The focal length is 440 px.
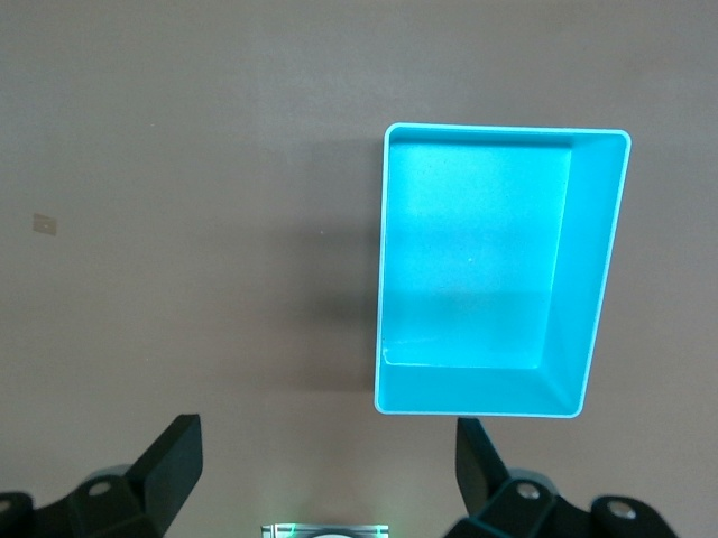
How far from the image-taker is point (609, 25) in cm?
48.0

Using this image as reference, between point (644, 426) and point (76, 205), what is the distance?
0.824 metres

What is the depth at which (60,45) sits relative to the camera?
49.1 centimetres

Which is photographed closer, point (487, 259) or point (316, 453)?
point (487, 259)

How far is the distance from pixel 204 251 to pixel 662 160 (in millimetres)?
574

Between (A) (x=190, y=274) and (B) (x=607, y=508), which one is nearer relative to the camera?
(B) (x=607, y=508)

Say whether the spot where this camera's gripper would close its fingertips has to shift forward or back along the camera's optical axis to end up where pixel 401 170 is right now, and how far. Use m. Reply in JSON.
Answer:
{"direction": "forward", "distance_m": 0.362}

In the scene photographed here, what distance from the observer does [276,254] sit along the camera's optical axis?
55.3cm

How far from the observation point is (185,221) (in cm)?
54.3

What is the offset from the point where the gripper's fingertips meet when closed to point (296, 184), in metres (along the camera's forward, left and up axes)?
(0.366, 0.068, 0.165)

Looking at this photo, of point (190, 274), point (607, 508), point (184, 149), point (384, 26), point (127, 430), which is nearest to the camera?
point (607, 508)

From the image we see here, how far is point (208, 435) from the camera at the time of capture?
0.626 metres

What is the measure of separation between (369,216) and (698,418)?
0.549m

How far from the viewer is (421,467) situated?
63.8 centimetres

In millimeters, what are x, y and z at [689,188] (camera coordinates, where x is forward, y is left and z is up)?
(526, -401, 101)

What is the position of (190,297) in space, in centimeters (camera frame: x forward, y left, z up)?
(57.0, 22.6, -3.5)

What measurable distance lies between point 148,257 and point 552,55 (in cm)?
54.5

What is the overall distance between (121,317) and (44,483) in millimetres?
313

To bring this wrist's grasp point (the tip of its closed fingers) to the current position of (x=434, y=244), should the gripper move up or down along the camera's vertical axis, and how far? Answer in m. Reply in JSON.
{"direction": "up", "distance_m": 0.093}

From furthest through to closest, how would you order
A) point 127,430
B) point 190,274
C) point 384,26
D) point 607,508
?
point 127,430 → point 190,274 → point 384,26 → point 607,508

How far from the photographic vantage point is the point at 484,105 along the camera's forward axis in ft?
1.652

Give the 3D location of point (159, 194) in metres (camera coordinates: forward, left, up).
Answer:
(0.534, 0.250, 0.095)

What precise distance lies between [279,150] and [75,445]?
1.732 feet

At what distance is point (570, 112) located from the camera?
50.5 centimetres

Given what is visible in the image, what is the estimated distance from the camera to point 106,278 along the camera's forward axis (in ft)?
1.848

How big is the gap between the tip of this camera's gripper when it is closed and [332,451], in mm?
511

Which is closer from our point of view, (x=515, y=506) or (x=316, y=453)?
(x=515, y=506)
